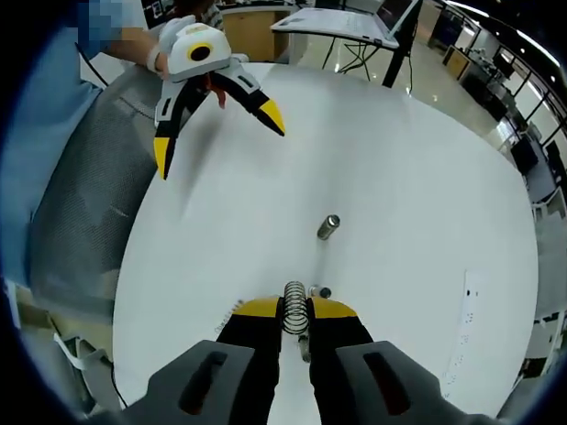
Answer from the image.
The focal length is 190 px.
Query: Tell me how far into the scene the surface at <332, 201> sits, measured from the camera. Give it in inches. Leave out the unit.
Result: 10.2
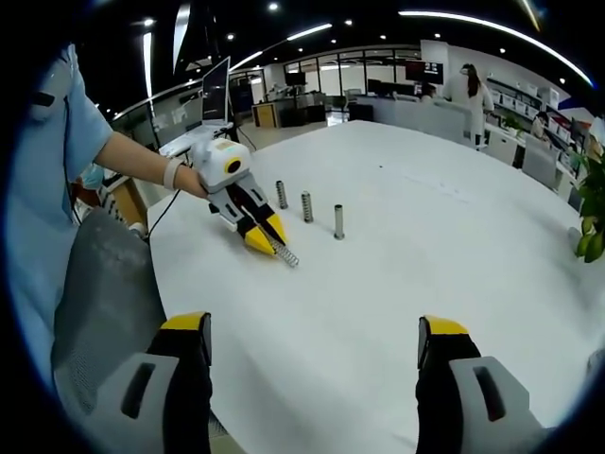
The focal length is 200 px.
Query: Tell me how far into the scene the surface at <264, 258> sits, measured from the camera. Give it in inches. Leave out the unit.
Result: 11.8
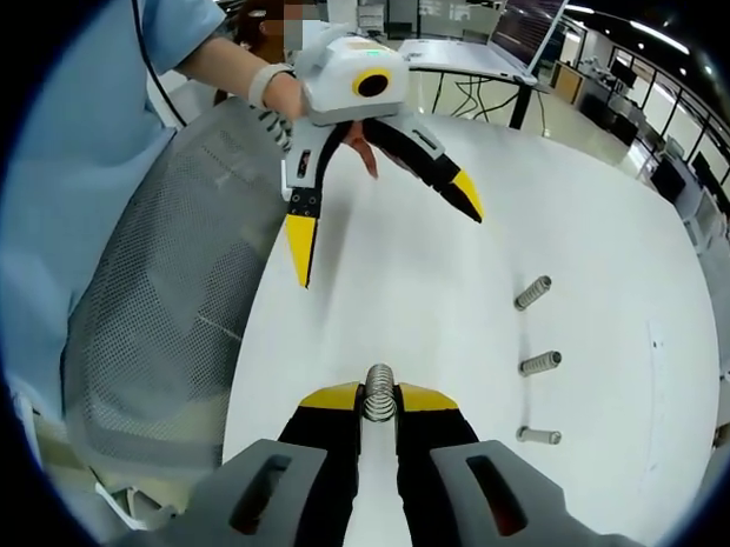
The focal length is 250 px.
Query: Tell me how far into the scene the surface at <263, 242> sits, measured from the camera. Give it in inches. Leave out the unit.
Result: 12.0
